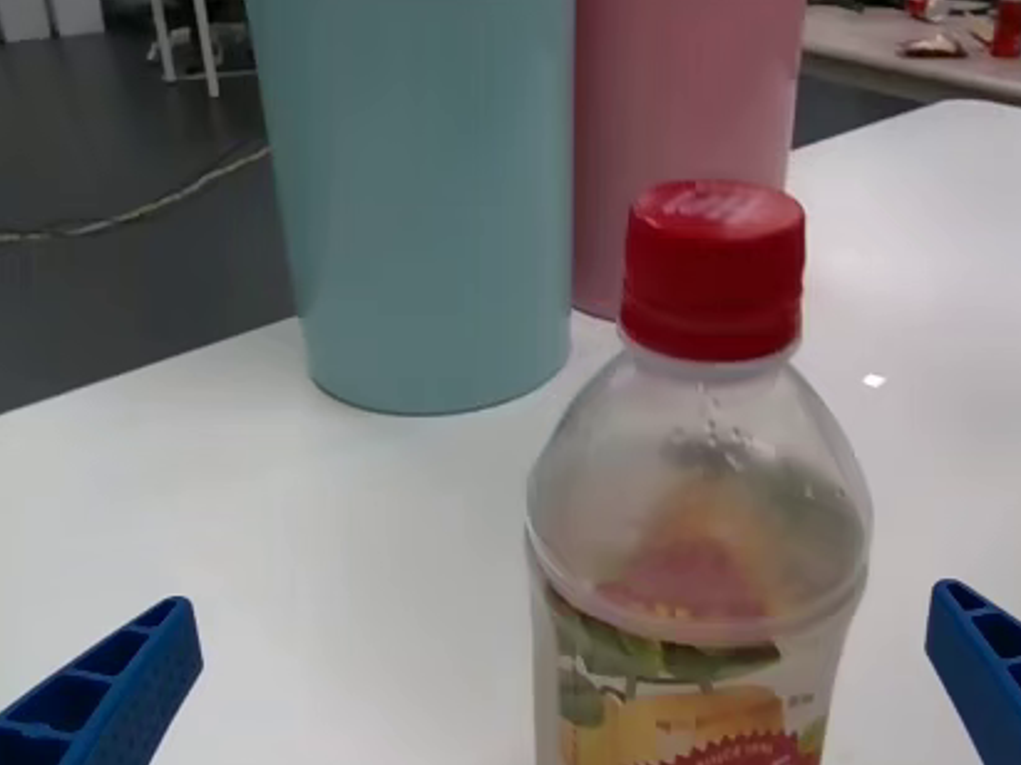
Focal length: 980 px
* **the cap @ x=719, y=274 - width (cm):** 2.9
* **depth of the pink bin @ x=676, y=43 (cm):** 50.2
